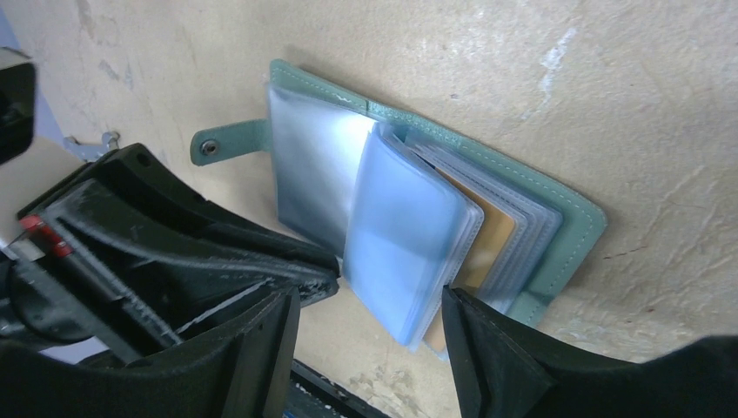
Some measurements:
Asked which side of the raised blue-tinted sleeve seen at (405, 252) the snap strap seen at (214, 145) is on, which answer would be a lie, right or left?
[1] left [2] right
[2] right
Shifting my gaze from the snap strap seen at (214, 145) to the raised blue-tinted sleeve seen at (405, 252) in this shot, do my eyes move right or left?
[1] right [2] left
[1] right
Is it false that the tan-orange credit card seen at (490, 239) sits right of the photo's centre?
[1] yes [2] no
[2] no
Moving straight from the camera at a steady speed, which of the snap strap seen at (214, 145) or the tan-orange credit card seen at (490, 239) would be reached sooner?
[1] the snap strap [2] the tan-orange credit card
[2] the tan-orange credit card
